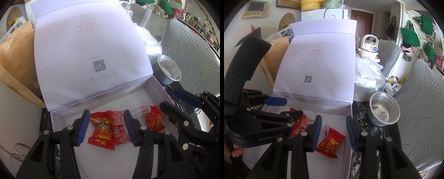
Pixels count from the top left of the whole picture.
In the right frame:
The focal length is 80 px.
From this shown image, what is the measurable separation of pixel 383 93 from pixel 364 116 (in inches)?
3.37

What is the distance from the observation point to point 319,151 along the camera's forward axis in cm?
14.0

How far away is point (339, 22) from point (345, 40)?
0.065 metres

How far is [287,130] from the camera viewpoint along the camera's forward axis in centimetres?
8.1

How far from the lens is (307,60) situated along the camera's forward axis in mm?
207

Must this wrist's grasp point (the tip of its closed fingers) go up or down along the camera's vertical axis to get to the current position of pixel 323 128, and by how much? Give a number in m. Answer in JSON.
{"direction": "down", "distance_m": 0.035}

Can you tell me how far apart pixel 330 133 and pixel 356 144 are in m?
0.102

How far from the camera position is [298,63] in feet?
0.680

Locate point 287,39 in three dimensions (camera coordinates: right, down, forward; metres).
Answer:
(-0.157, -0.190, 0.210)

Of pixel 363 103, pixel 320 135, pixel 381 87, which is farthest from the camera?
pixel 363 103

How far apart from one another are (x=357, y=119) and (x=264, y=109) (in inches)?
10.02

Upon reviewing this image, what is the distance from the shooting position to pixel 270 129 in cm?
6.3

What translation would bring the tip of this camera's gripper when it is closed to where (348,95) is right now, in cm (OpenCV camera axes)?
(3.3, -3.7, 5.8)

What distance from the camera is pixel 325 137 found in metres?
0.158

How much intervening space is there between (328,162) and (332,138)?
0.060 m

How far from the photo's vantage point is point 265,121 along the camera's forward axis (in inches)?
2.65

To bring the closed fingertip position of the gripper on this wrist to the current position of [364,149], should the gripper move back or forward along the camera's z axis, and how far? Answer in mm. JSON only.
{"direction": "back", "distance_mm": 70}

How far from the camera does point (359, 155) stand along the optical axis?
150 mm

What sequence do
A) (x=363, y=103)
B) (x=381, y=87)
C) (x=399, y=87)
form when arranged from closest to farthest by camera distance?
(x=381, y=87) < (x=363, y=103) < (x=399, y=87)

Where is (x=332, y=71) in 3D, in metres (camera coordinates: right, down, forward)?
(-0.003, -0.058, 0.197)

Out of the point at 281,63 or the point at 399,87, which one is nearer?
the point at 281,63

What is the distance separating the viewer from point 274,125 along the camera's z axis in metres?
0.075

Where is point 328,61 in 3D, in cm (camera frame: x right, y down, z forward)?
(-1.2, -8.6, 20.2)

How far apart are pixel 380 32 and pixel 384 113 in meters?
3.286

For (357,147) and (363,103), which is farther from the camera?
(363,103)

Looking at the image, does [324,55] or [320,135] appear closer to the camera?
[320,135]

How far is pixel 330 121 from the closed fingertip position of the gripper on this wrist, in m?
0.086
